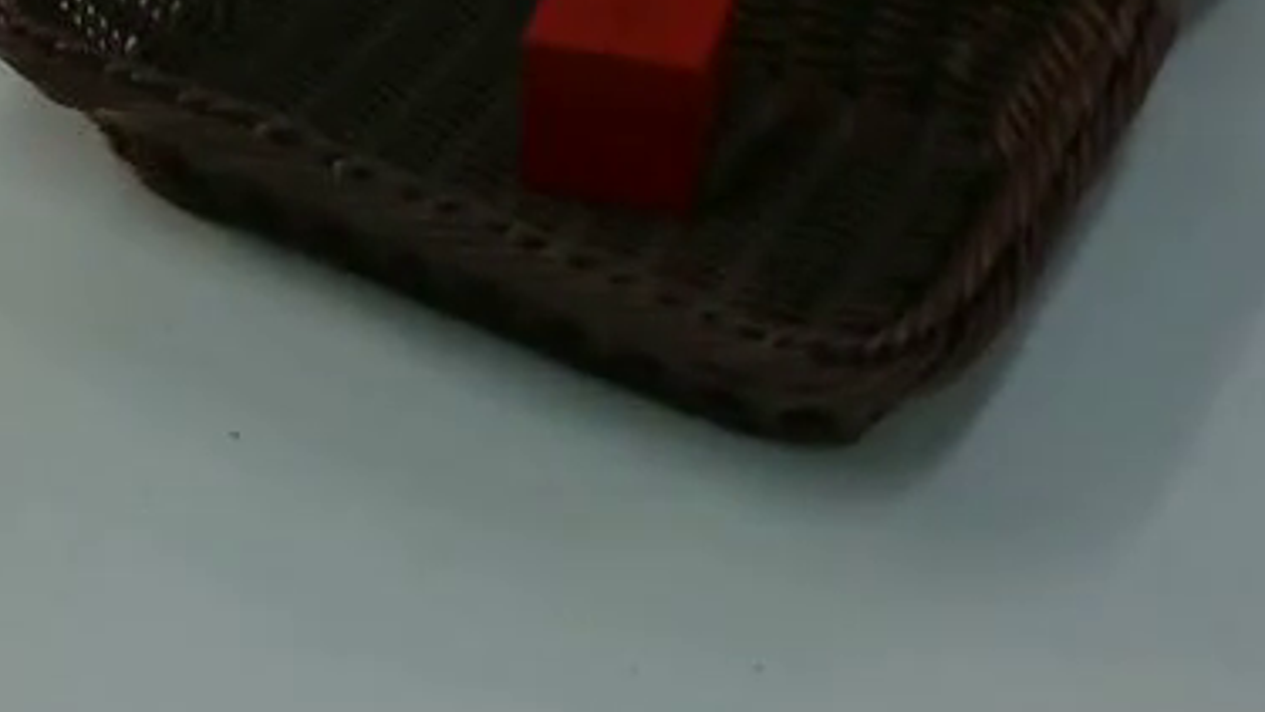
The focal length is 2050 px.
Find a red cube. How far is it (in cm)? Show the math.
Pixel: (625, 72)
Edge pixels: (523, 57), (720, 89)
Apparent size = sqrt((720 - 523)**2 + (89 - 57)**2) = 200 px
True size ~ 5.2 cm
Depth = focal length * true size / apparent size = 2050 * 5.2 / 200 = 53.3 cm
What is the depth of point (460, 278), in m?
0.53
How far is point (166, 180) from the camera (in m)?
0.58
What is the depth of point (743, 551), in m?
0.50
